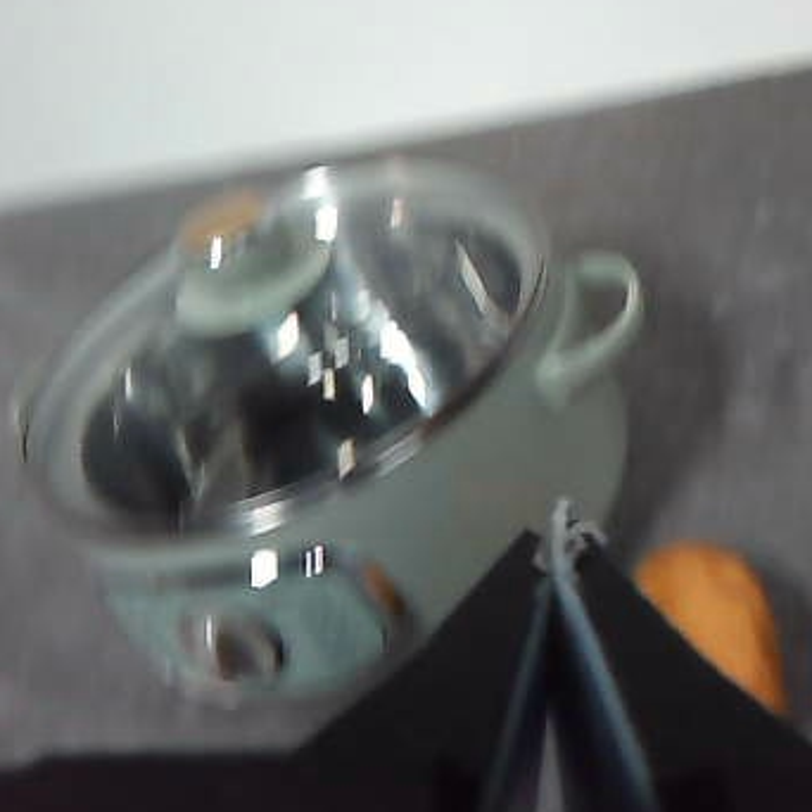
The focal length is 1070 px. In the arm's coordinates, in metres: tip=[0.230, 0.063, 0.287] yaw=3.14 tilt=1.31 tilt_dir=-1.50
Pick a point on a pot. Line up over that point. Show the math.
Pot: pixel (295, 438)
Spot straight below the gripper: below the picture
Error right in the picture ≈ -0.204 m
Error up in the picture ≈ 0.319 m
Picture right, in the arm's axes = (cos(yaw), sin(yaw)) = (cos(3.14), sin(3.14)) = (-1.000, 0.002)
Picture up, in the arm's axes = (-sin(yaw), cos(yaw)) = (-0.002, -1.000)
Move = error right × picture right + error up × picture up = -0.204 × (-1.000, 0.002) + 0.319 × (-0.002, -1.000) = (0.203, -0.319) m
Target = tip + move = (0.230, 0.063) + (0.203, -0.319) = (0.433, -0.256) m
Distance to move = √(0.203² + (-0.319)²) = 0.378 m
Already lined up (within 0.02 m)? 0.378 ≥ 0.02, so no
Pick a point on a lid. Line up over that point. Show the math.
Lid: pixel (274, 362)
Spot straight below the gripper: below the picture
Error right in the picture ≈ -0.200 m
Error up in the picture ≈ 0.331 m
Picture right, in the arm's axes = (cos(yaw), sin(yaw)) = (cos(3.14), sin(3.14)) = (-1.000, 0.002)
Picture up, in the arm's axes = (-sin(yaw), cos(yaw)) = (-0.002, -1.000)
Move = error right × picture right + error up × picture up = -0.200 × (-1.000, 0.002) + 0.331 × (-0.002, -1.000) = (0.199, -0.331) m
Target = tip + move = (0.230, 0.063) + (0.199, -0.331) = (0.429, -0.268) m
Distance to move = √(0.199² + (-0.331)²) = 0.386 m
Already lined up (within 0.02 m)? 0.386 ≥ 0.02, so no
